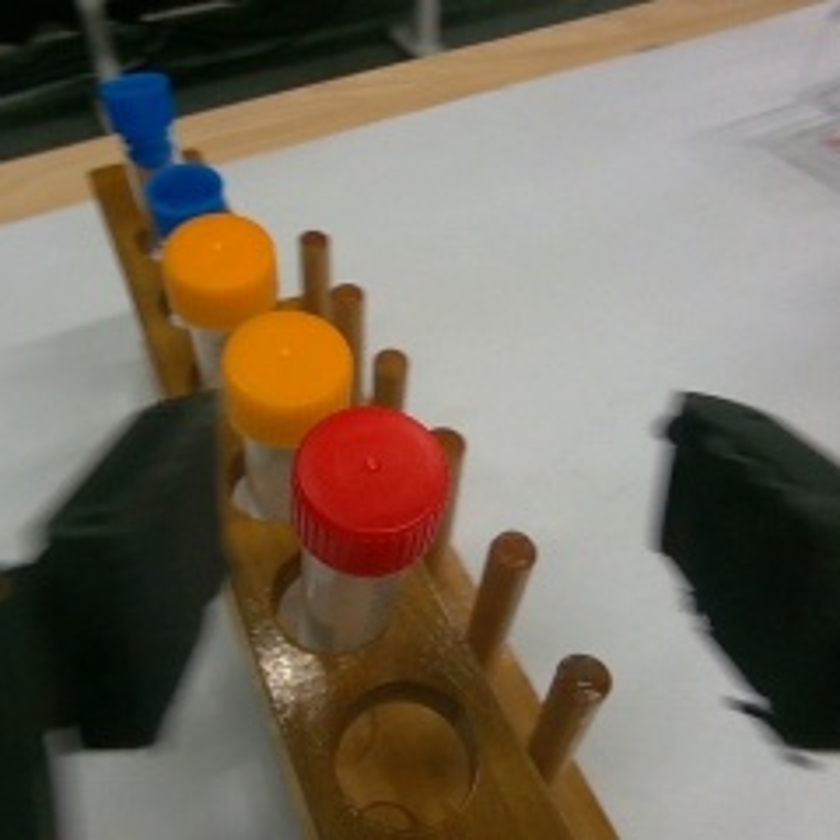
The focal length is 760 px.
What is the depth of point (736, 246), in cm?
34.7
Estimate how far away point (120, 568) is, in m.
0.067
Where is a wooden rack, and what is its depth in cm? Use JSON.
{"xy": [428, 747], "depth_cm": 12.6}
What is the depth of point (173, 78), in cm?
177.6
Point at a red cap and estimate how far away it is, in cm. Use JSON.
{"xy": [372, 477], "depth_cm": 10.0}
